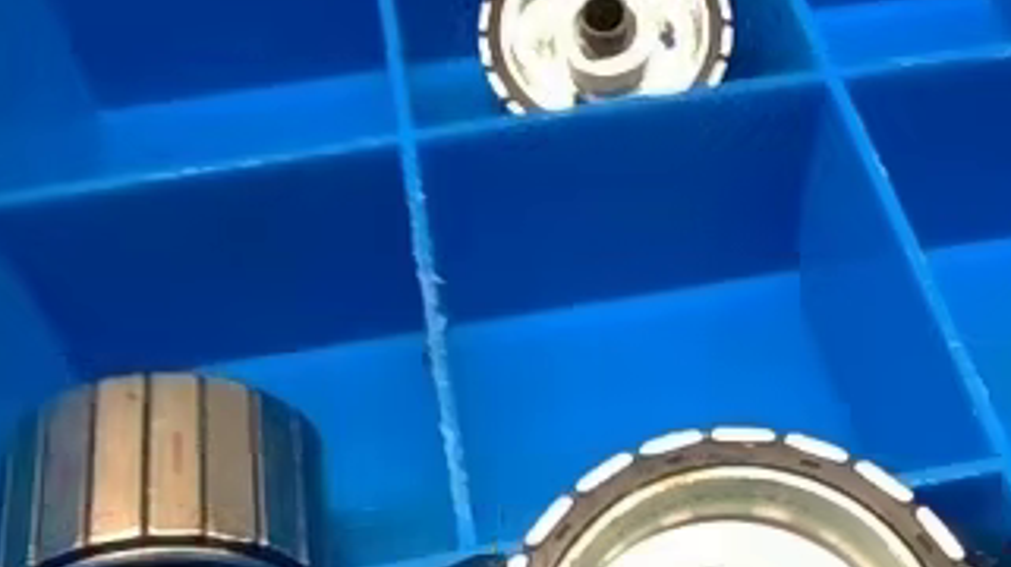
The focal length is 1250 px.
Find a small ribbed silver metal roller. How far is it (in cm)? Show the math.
Pixel: (152, 483)
Edge pixels: (5, 508), (320, 464)
Apparent span = sqrt((320 - 5)^2 + (508 - 464)^2) = 318 px
Actual span ≈ 3.1 cm
Depth = focal length * actual span / apparent span = 1250 * 3.1 / 318 = 12.2 cm
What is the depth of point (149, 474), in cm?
12.1
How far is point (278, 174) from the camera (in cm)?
14.3
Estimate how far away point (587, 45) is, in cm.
17.1
